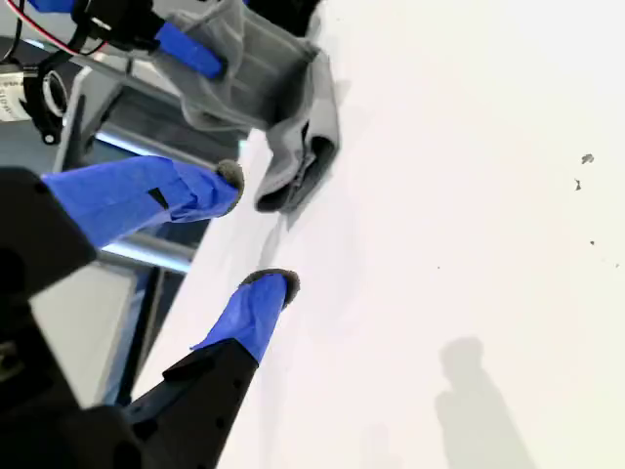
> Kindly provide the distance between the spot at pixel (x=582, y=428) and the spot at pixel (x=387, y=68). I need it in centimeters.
24.6 centimeters
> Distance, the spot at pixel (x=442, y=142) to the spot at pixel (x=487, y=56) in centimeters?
4.2 centimeters
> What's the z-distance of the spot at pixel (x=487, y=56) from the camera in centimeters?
20.1 centimeters
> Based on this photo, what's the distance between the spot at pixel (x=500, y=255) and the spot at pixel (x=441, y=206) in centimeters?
4.4 centimeters
